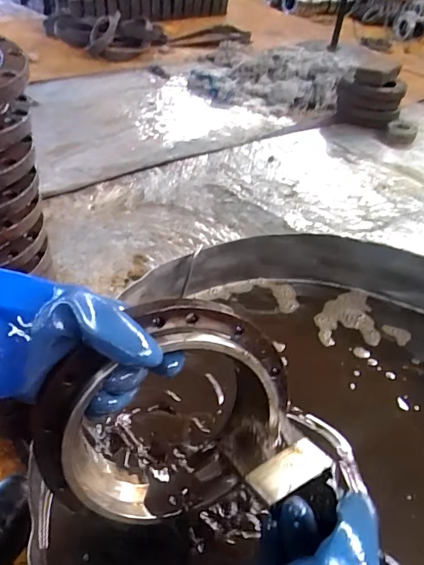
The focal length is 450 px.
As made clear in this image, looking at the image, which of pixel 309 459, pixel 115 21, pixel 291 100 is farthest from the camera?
pixel 115 21

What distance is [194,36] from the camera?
2324 millimetres

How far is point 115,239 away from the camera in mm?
1183

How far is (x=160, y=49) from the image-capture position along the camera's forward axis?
2230 millimetres

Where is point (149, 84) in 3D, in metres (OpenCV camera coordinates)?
(-0.261, -0.821, 1.897)

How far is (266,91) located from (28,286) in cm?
177.3

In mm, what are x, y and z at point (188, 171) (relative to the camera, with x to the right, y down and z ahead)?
(-71, -333, 1363)

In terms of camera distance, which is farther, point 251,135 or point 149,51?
point 149,51

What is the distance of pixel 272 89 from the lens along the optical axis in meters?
1.859

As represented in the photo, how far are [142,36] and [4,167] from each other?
6.878ft

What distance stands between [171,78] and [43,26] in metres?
0.956

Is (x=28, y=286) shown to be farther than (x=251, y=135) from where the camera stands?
No

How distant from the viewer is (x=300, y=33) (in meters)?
2.524

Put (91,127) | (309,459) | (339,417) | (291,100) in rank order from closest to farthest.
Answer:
(309,459) → (339,417) → (91,127) → (291,100)

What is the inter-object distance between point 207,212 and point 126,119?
24.79 inches

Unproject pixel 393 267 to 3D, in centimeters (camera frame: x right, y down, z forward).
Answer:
(24.2, -2.0, 60.5)

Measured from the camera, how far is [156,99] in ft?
5.961

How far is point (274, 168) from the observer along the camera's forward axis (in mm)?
1439

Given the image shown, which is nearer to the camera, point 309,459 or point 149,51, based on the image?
point 309,459

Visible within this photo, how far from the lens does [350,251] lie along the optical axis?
607 mm

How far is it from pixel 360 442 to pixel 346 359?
0.112 m

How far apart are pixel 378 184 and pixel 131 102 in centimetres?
97.5

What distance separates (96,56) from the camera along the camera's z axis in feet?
7.149
